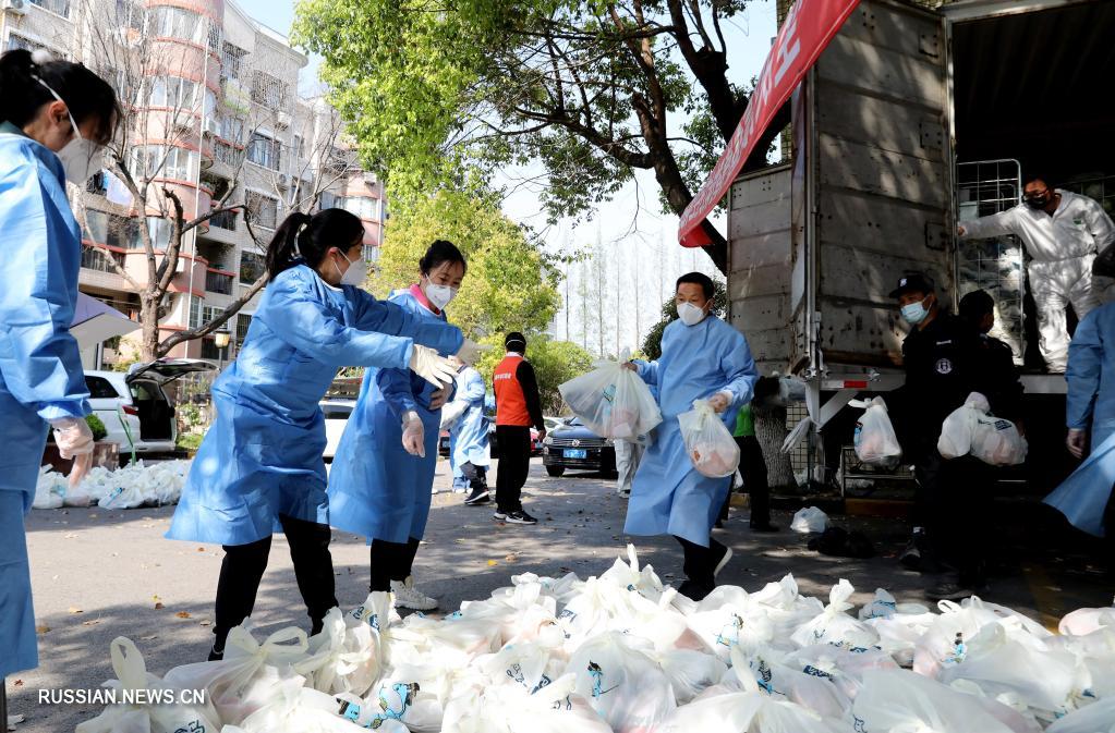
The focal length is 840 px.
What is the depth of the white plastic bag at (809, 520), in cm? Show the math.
Opposite edges: (791, 523), (829, 523)
Physical size ≈ 34.1 cm
Apparent size = 829 − 791 = 38 px
Distance from the camera = focal length × physical size ÷ apparent size = 840 × 34.1 ÷ 38 = 753.8 cm
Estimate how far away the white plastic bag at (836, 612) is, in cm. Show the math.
Opposite edges: (791, 638), (879, 638)
Physical size ≈ 33.3 cm
Apparent size = 879 − 791 = 88 px
Distance from the camera = focal length × physical size ÷ apparent size = 840 × 33.3 ÷ 88 = 317.9 cm
